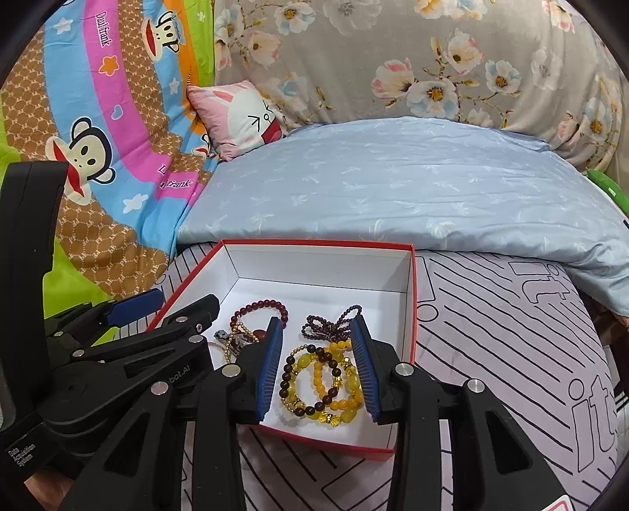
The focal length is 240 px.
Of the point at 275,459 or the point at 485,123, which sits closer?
the point at 275,459

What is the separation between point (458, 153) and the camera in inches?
21.22

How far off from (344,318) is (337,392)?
3.36 inches

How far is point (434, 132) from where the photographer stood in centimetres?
71.5

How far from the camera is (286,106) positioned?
3.015 feet

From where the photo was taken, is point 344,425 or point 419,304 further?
point 419,304

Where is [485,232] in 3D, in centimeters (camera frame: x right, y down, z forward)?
(22.5, -4.2, 26.5)

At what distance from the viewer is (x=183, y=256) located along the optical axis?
400 mm

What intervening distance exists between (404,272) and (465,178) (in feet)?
1.06

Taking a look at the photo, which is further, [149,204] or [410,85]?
[410,85]

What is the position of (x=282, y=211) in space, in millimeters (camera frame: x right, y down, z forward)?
(-53, -86, 385)

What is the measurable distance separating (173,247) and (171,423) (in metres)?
0.43

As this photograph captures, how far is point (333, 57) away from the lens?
69.9 cm

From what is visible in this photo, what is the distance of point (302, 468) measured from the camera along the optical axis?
13.7cm

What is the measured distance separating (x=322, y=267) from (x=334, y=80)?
2.994 feet

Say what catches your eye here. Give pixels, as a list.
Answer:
- yellow bead bracelets [326, 377]

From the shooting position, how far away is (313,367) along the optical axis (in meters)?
0.21

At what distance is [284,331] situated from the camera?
0.808ft
